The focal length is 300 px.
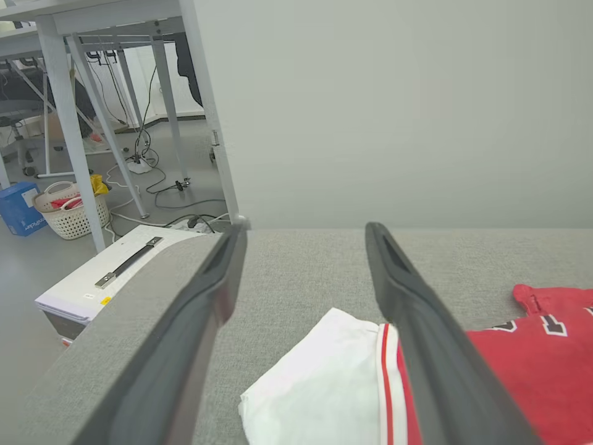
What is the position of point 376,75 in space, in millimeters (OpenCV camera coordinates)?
(141, -261, 522)

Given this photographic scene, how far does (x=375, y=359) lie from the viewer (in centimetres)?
25.5

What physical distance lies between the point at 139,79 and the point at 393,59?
9.557ft

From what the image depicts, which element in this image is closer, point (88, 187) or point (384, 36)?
point (384, 36)

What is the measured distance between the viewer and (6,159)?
2179mm

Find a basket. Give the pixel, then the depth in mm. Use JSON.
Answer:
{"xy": [72, 214], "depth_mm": 1187}

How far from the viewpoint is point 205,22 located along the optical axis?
1.740 feet

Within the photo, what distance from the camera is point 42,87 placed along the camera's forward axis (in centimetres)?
183.9

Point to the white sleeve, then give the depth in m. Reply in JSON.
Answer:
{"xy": [319, 384], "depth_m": 0.245}

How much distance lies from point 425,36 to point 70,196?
1447 millimetres

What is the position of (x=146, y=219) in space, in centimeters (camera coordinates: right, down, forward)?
(-66.6, -1.4, 132.7)

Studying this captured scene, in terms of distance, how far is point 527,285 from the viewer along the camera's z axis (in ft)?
0.954

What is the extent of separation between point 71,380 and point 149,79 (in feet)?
9.991

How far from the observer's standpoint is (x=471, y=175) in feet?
1.911

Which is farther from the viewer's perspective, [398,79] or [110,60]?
[110,60]

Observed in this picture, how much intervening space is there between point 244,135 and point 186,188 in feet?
3.465

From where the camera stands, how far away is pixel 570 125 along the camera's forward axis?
500mm

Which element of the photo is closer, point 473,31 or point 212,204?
point 473,31

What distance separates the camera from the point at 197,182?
1.642 metres
